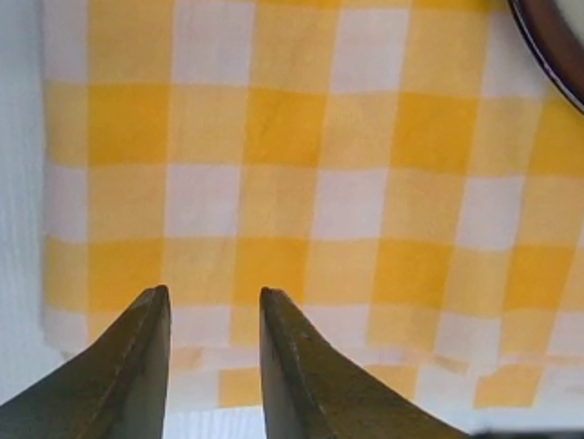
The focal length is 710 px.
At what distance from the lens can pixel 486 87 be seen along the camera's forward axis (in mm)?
231

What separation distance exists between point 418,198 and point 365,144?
0.027 m

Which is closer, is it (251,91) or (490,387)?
(251,91)

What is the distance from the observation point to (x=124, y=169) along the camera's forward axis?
22.0 centimetres

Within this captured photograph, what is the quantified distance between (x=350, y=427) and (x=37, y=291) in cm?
18.7

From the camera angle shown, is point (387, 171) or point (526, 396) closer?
point (387, 171)

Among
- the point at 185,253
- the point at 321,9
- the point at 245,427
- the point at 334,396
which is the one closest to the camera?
the point at 334,396

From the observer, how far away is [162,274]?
0.237 metres

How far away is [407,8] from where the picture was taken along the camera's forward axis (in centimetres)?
21.7

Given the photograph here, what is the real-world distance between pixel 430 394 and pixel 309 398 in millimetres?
200

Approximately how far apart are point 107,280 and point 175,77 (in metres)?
0.071

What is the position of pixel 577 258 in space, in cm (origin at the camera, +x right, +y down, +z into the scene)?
(10.0, 1.4, 26.1)

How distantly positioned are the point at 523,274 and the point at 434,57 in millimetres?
87

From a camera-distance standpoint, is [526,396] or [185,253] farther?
[526,396]

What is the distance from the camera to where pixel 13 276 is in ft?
0.772

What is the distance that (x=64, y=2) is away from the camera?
0.198 meters

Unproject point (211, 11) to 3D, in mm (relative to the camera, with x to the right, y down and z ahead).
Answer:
(-24, -61, 208)

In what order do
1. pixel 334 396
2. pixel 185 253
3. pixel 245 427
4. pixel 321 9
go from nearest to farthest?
pixel 334 396, pixel 321 9, pixel 185 253, pixel 245 427

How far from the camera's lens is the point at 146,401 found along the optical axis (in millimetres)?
106

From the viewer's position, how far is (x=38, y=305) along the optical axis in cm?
24.1

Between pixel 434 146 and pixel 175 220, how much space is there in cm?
8.7

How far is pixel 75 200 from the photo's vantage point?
21.9 centimetres

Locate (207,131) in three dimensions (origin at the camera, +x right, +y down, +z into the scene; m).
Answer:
(-0.027, -0.027, 0.222)
